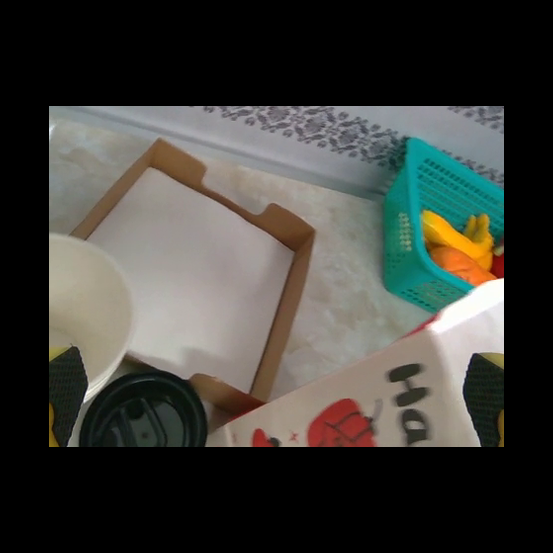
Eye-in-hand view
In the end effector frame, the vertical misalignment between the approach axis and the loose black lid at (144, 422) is 19 centimetres down.
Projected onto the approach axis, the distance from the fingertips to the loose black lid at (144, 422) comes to 13 centimetres.
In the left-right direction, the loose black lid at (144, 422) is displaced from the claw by 10 centimetres to the left.
